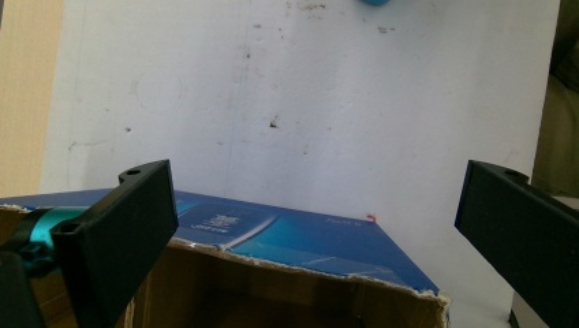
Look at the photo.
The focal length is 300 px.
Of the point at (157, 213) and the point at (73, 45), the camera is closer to the point at (157, 213).
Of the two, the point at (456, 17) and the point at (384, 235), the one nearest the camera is the point at (384, 235).
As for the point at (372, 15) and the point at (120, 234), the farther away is the point at (372, 15).
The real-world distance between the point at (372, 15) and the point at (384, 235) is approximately 0.21 metres.
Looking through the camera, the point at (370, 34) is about 0.29 metres away.
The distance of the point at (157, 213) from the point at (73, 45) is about 0.33 metres.
